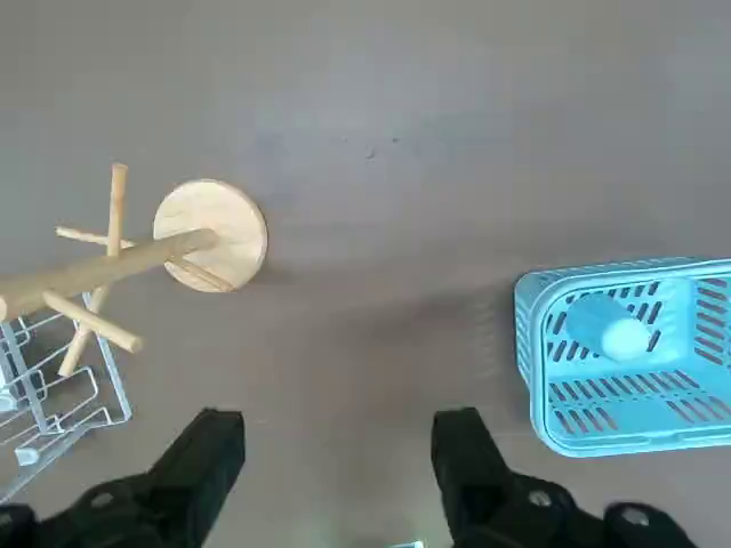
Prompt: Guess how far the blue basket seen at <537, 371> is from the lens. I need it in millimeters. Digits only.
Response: 468

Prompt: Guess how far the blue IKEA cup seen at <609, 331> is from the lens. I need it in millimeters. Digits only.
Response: 515

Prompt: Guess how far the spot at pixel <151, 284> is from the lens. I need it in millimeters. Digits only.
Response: 607

